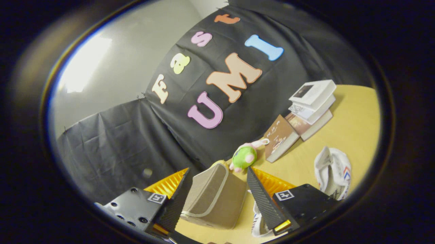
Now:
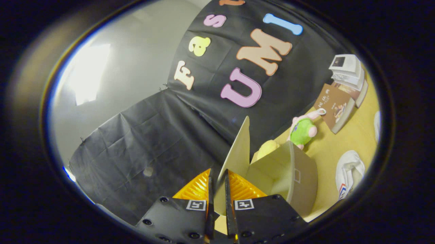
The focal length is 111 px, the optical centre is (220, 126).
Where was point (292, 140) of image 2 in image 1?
[231, 163]
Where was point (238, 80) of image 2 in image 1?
[204, 103]
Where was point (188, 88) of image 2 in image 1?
[161, 102]
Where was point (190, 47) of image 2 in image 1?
[171, 62]
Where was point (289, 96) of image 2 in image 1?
[246, 122]
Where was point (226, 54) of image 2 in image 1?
[199, 77]
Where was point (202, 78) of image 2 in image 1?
[175, 96]
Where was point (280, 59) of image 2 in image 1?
[245, 87]
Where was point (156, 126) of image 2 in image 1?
[127, 132]
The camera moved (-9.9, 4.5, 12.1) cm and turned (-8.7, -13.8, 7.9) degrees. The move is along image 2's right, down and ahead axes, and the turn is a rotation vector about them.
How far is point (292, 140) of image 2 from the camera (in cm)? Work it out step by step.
In image 1: (231, 163)
Lens distortion: too large to triangulate
Depth: about 42.6 cm
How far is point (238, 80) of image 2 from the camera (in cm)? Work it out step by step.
In image 1: (204, 103)
Lens distortion: too large to triangulate
Depth: about 83.6 cm
